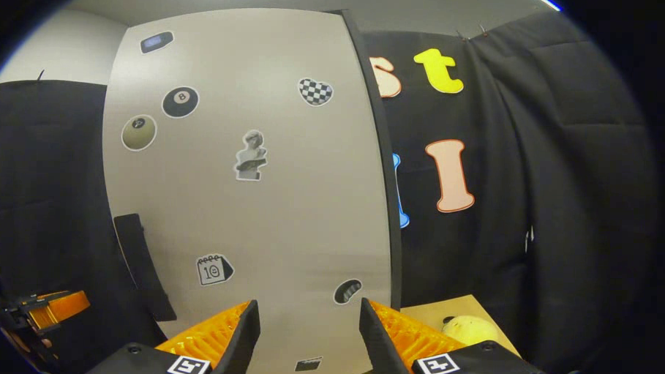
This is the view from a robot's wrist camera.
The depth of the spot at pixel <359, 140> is 30.2 cm.
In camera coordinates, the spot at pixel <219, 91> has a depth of 21.4 cm.
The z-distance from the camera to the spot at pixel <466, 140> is 81.8 cm.
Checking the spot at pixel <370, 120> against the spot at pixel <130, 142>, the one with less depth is the spot at pixel <130, 142>.
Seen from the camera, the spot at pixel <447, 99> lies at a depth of 83.2 cm.
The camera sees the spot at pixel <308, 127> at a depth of 26.9 cm.
